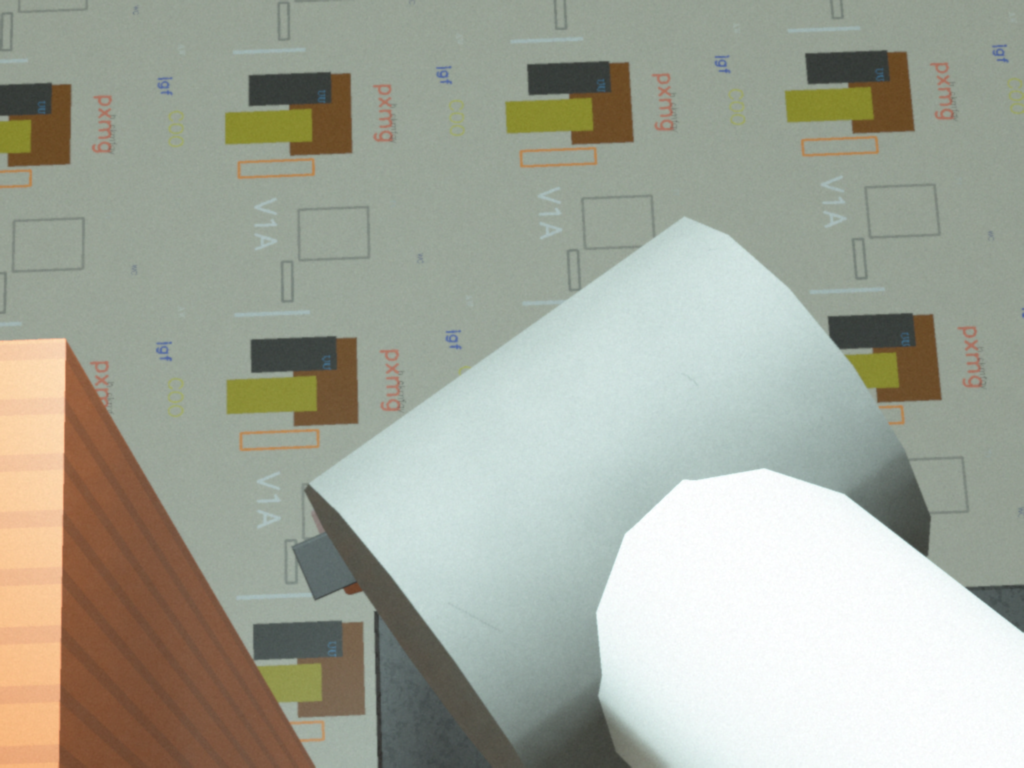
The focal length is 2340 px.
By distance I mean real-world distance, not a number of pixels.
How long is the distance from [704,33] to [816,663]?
5.091 ft

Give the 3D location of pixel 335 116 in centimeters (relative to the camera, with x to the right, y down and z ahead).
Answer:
(-14.4, -21.9, 191.1)

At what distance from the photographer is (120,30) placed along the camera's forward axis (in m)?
1.93

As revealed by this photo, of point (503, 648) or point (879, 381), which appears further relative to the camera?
point (879, 381)

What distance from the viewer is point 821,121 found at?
6.260 ft

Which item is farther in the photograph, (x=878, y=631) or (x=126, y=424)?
(x=126, y=424)

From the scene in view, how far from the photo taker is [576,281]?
1867 mm

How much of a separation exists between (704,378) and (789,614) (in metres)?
0.06

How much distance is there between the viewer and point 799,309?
0.47 meters

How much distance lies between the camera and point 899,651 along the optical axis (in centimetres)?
41.8

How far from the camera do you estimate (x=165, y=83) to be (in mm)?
1920

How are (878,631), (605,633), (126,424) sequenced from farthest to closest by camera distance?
(126,424)
(605,633)
(878,631)

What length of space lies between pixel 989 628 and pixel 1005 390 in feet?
4.74

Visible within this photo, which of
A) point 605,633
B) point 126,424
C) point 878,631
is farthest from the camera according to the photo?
point 126,424

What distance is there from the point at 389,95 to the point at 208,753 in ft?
3.71

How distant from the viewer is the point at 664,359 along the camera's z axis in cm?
46.5

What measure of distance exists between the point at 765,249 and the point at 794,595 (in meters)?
1.46

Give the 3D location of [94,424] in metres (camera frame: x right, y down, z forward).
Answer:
(-0.113, 0.011, 0.632)

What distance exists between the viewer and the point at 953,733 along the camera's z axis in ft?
1.32

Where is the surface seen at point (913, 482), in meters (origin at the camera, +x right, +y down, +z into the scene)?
(0.081, 0.020, 0.473)

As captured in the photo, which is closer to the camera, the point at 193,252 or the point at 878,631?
the point at 878,631

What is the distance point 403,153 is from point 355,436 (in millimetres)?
242

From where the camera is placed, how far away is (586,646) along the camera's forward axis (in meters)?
0.45
